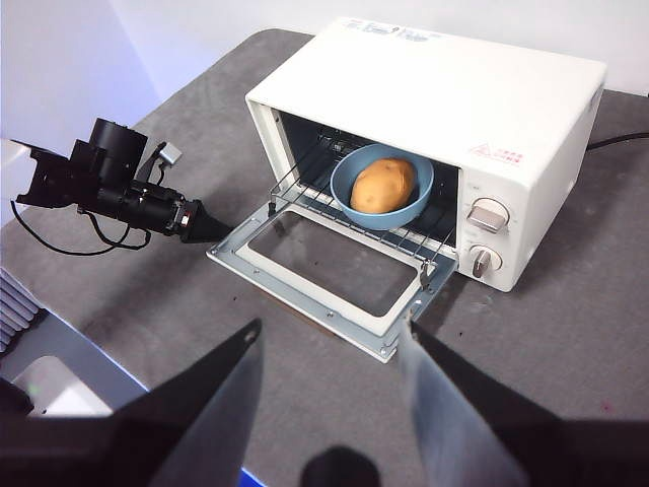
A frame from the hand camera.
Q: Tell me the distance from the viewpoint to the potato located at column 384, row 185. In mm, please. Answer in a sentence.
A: Along the camera's viewing axis, the potato located at column 384, row 185 is 513 millimeters out.
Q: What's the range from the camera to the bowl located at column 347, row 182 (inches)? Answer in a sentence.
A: The estimated depth of the bowl located at column 347, row 182 from the camera is 22.0 inches.
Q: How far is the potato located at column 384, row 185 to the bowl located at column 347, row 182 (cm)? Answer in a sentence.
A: The distance separating the potato located at column 384, row 185 and the bowl located at column 347, row 182 is roughly 6.1 centimeters.
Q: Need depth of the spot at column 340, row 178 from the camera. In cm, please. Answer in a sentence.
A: The camera is separated from the spot at column 340, row 178 by 54.9 centimeters.
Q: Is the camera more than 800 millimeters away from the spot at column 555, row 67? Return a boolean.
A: false
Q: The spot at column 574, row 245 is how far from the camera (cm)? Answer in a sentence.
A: In camera coordinates, the spot at column 574, row 245 has a depth of 58.8 centimeters.
